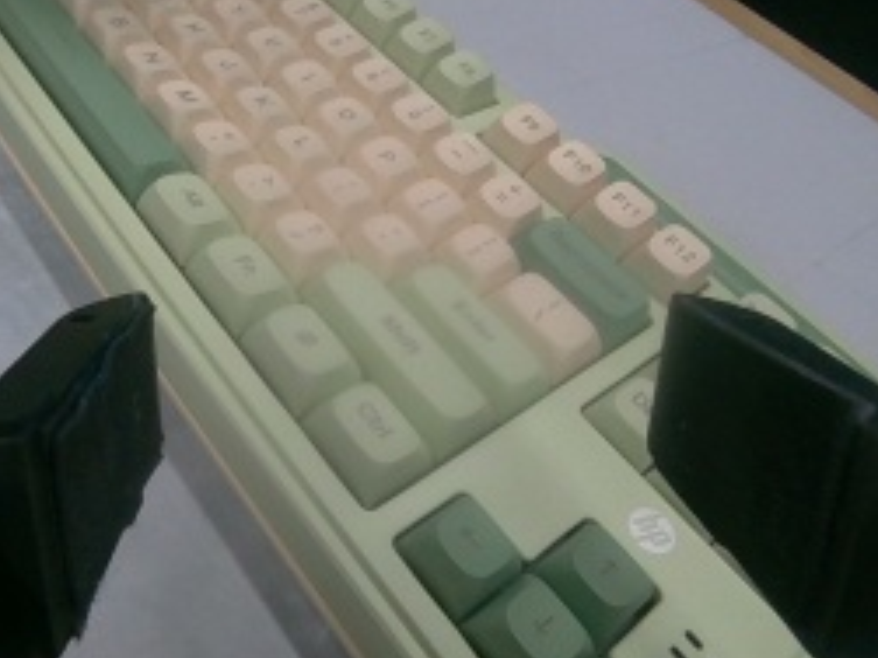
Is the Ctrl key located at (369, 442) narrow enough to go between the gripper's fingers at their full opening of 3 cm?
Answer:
Yes.
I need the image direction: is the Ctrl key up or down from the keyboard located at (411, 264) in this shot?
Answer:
Down.
